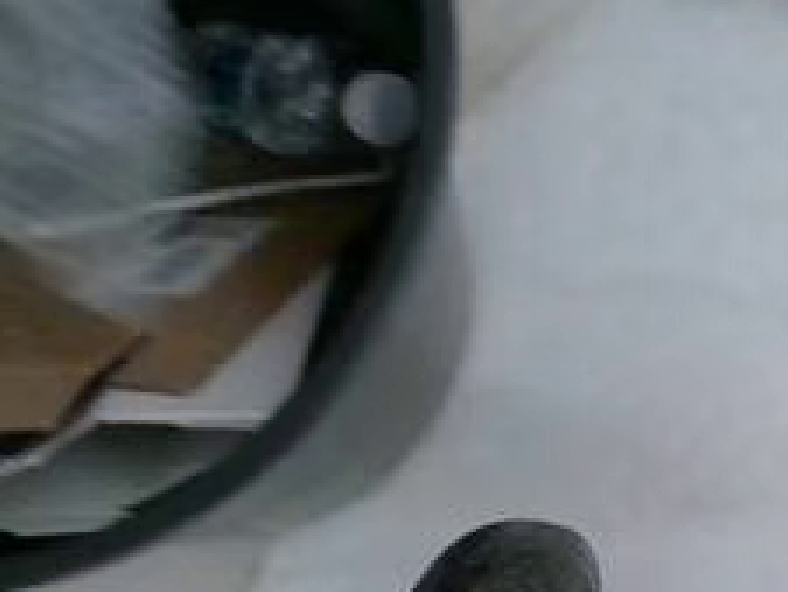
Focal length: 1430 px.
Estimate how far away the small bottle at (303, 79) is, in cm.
50.5
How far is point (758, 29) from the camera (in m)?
0.654
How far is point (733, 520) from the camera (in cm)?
64.0
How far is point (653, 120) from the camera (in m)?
0.652
